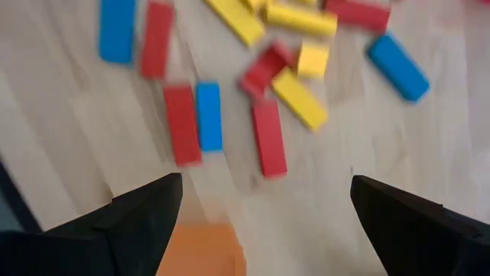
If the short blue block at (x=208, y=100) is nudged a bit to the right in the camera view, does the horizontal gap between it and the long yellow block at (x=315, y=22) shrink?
yes
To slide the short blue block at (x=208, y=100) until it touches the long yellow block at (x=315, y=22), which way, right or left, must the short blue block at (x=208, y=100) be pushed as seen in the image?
right
